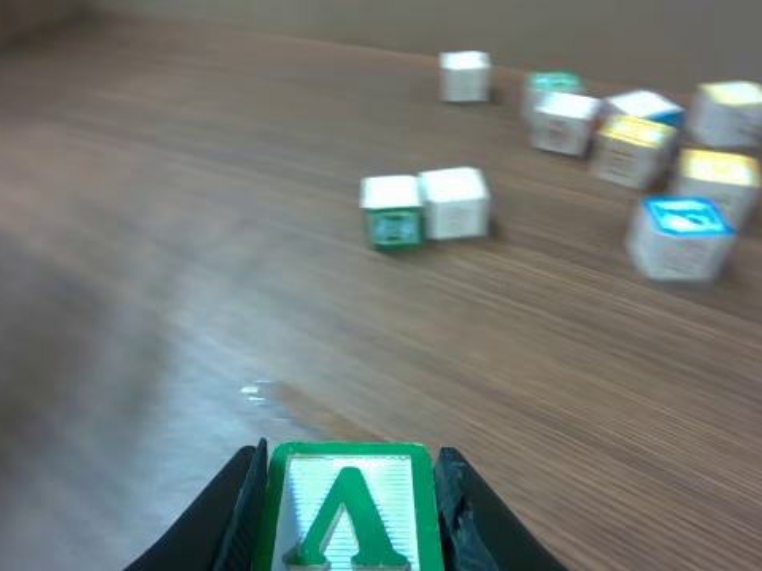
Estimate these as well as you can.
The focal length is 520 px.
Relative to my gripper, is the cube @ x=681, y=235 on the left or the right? right
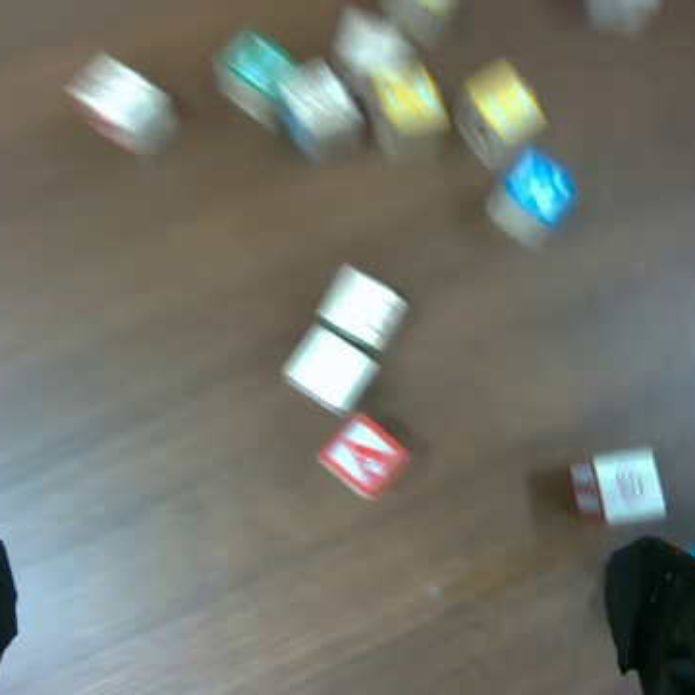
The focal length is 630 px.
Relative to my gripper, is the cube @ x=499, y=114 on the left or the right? right
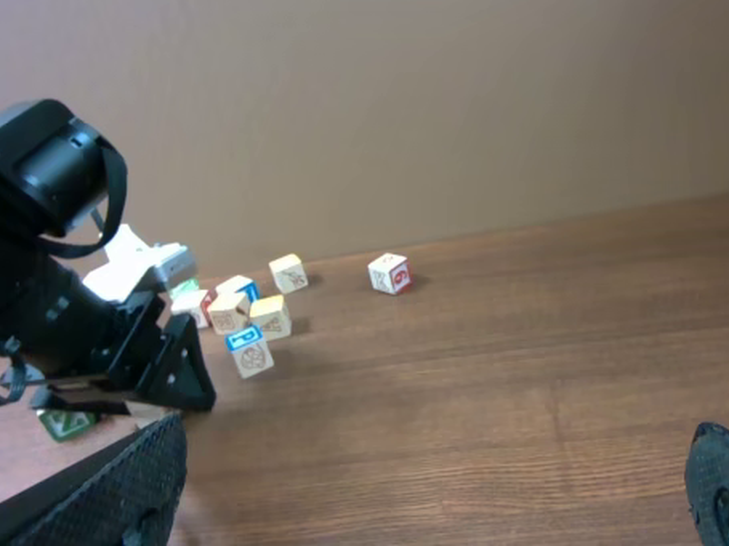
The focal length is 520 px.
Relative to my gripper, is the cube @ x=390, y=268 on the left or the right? left
